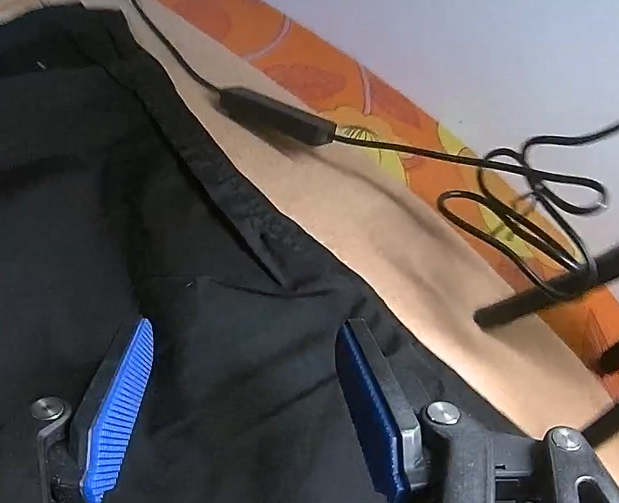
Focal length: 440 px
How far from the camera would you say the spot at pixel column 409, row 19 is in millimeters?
approx. 282mm
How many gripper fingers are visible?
Two.
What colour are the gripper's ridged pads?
The ridged pads are blue.
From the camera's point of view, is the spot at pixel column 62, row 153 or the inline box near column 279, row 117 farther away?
the inline box near column 279, row 117
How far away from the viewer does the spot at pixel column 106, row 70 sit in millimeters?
approx. 221mm
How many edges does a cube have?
Twelve edges.
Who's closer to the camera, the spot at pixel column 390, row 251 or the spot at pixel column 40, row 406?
the spot at pixel column 40, row 406
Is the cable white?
No, it's black.
